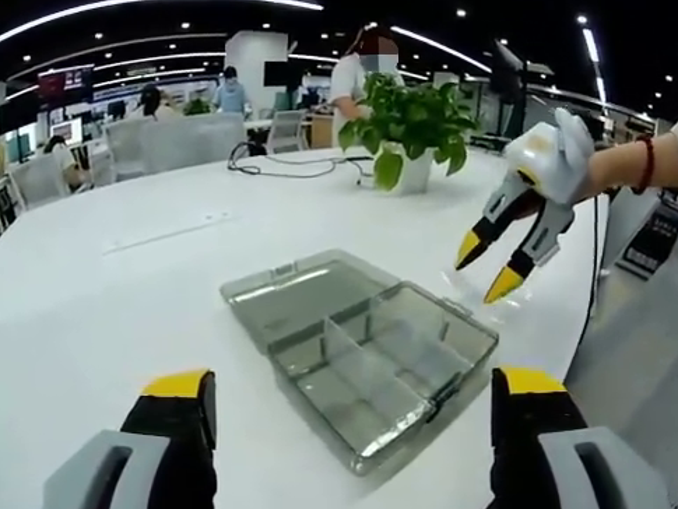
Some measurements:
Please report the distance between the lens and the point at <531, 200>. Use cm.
Looks like 25.9 centimetres.

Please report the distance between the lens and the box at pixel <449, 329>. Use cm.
Looks like 26.3 centimetres.

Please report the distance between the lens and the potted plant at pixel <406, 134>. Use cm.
Looks like 63.8 centimetres.

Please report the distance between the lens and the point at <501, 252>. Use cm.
Looks like 46.6 centimetres.

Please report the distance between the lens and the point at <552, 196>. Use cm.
Looks like 20.8 centimetres.

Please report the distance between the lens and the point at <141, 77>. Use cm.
Looks like 422.6 centimetres.

